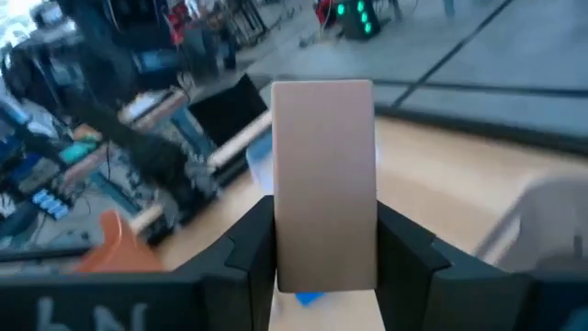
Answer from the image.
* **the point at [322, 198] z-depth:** 9.0 centimeters
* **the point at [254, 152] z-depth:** 53.7 centimeters
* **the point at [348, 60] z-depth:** 315.3 centimeters
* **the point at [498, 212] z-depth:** 30.8 centimeters
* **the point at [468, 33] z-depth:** 239.0 centimeters
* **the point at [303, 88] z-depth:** 9.1 centimeters
